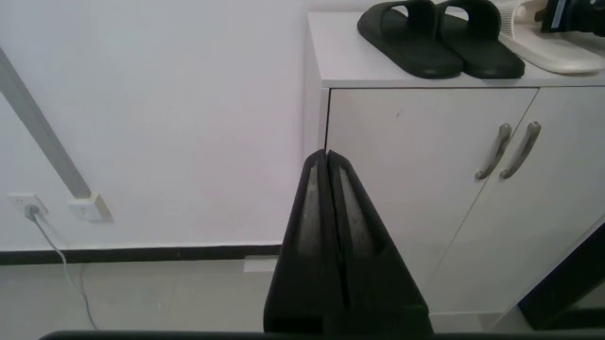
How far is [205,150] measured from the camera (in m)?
0.688

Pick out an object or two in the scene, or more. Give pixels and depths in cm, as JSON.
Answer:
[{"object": "cabinet", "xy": [406, 142], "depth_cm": 37.1}, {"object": "black slippers", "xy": [440, 38], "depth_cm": 37.8}]

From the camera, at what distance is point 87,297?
2.829ft

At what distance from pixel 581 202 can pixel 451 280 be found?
0.264 m

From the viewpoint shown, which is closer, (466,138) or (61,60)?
(466,138)

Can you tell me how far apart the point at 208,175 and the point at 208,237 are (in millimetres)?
244

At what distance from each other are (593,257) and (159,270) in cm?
108.9

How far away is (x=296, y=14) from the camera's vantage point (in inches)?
20.57

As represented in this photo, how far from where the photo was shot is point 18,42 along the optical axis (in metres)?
0.519

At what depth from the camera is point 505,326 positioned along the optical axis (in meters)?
0.846

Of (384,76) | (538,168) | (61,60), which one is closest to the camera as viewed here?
(384,76)

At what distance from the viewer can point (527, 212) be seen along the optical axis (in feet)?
1.600

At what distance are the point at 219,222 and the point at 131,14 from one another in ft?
1.742

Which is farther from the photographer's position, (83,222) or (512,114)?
(83,222)

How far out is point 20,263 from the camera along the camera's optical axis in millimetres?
913

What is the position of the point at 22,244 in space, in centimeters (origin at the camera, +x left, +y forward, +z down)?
(78.9, 86.4, 20.3)

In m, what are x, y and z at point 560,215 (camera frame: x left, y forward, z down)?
(-0.428, 0.499, 0.071)

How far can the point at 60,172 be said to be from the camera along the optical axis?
681 mm
